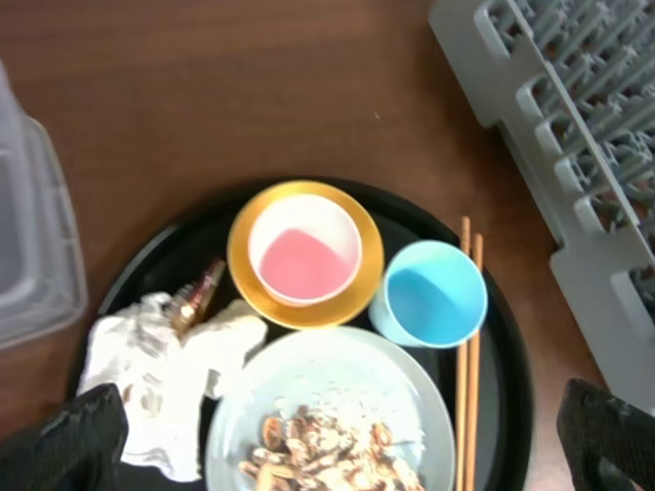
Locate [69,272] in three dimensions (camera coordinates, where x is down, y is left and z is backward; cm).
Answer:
(2.1, 20.4, -36.0)

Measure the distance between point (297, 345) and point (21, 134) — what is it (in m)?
0.24

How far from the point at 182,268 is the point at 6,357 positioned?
14.1 centimetres

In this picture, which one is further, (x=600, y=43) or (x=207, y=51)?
(x=600, y=43)

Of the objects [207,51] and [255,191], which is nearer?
[255,191]

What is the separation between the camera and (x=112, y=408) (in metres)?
0.09

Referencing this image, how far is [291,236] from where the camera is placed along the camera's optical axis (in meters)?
0.32

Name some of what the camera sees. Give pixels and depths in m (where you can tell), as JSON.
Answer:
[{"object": "yellow bowl", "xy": [242, 261]}, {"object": "napkin", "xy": [159, 363], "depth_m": 0.316}]

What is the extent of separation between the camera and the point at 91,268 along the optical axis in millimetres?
371

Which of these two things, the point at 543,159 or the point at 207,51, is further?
the point at 207,51

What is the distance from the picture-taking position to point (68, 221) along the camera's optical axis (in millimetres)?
377

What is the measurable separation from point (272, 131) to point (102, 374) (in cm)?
25.5

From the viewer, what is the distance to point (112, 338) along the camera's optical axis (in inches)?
12.56

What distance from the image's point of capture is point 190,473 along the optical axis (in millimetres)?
316

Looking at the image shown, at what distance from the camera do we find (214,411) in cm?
34.8

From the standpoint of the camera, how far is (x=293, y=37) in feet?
1.56

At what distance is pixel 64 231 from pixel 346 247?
0.773 feet

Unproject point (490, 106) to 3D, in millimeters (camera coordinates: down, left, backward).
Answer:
(-144, -169, -457)
